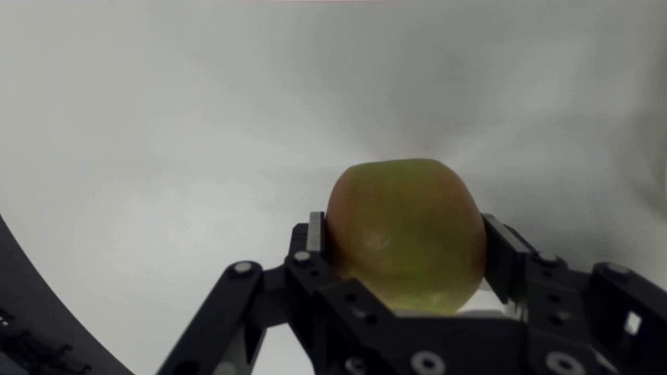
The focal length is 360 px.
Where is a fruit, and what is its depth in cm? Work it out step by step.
Position in the image: (404, 217)
Edges: (329, 236), (485, 236)
Size in the image = 485 - 329 = 156 px
Actual size ≈ 6.2 cm
Depth = focal length · actual size / size in the image = 360 · 6.2 / 156 = 14.3 cm
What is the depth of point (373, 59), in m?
0.164
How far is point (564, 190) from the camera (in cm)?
18.2
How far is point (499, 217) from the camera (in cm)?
20.1
